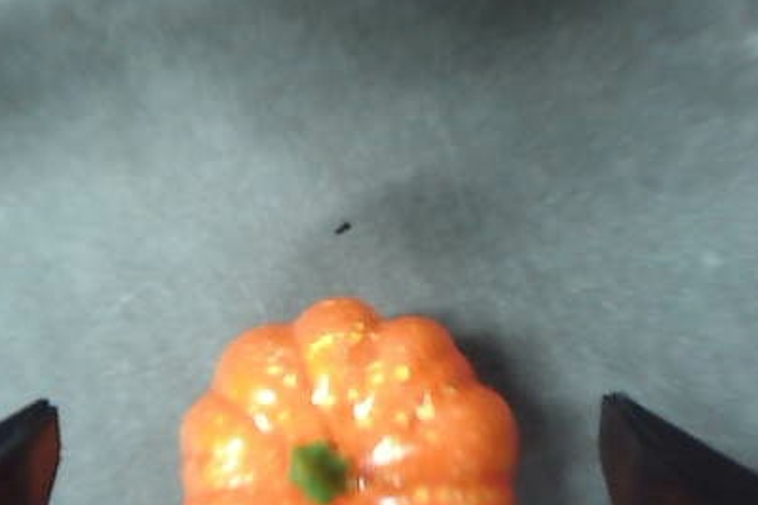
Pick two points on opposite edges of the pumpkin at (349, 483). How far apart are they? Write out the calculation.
True span: about 7.5 cm
Edge pixels: (183, 476), (513, 490)
Span in pixels = sqrt((513 - 183)^2 + (490 - 476)^2) = 330 px
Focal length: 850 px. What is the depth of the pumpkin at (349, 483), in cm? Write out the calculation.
Depth = focal length * true span / span in pixels = 850 * 7.5 / 330 = 19.3 cm
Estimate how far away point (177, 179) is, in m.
0.275
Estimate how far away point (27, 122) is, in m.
0.291
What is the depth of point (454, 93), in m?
0.268
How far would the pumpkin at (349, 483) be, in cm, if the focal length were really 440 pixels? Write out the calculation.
Depth = focal length * true span / span in pixels = 440 * 7.5 / 330 = 10.0 cm
